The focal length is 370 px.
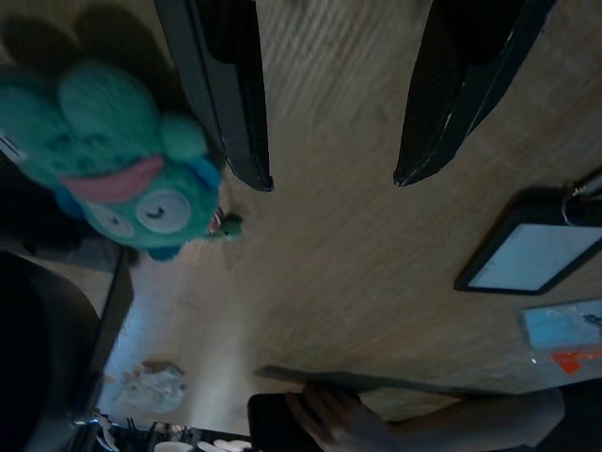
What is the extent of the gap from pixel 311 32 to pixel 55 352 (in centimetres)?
18.9

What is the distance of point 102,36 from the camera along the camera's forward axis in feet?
0.479

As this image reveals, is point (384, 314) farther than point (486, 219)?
Yes

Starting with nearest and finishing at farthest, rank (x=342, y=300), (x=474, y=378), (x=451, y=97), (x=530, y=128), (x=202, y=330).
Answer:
(x=451, y=97) → (x=530, y=128) → (x=342, y=300) → (x=202, y=330) → (x=474, y=378)

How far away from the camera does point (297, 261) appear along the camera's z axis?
27.5 cm

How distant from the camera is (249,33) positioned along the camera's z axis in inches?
2.94

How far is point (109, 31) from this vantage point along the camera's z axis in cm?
14.4

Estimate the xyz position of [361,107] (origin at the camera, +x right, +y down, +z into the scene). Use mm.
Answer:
(27, -56, 165)

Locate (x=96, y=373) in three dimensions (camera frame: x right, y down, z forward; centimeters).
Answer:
(-12.0, 8.2, 22.3)

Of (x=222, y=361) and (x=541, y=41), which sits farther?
(x=222, y=361)

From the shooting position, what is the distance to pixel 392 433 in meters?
0.478

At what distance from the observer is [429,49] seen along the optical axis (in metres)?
0.083

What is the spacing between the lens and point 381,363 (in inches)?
17.92

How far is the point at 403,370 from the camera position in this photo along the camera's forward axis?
0.469 m

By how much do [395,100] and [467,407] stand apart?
19.66 inches

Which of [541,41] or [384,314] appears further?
[384,314]

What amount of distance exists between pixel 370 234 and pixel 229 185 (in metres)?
0.093

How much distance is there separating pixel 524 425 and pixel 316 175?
0.521 m

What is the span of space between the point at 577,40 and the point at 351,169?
102 millimetres

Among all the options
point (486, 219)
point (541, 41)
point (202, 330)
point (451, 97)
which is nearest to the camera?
point (451, 97)

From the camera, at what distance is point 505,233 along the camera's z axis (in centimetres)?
22.1

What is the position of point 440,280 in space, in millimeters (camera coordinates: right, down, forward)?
(106, 33, 281)
